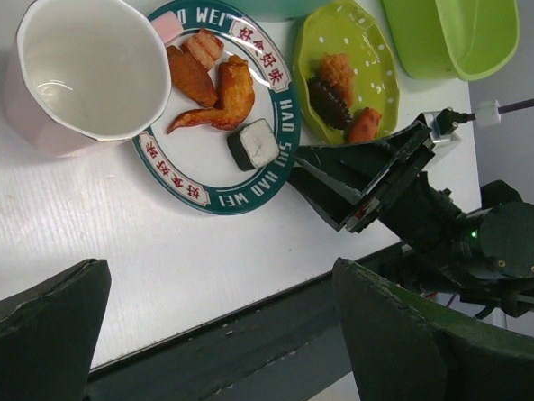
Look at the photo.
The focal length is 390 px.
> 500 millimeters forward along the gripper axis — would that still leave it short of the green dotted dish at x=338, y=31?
No
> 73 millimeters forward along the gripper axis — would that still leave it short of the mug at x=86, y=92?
Yes
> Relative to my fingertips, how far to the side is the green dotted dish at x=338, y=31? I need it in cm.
I'd say 14.2 centimeters right.
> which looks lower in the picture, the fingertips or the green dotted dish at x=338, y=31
In the picture, the fingertips appear lower than the green dotted dish at x=338, y=31.
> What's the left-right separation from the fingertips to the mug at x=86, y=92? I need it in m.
Around 0.101 meters left.
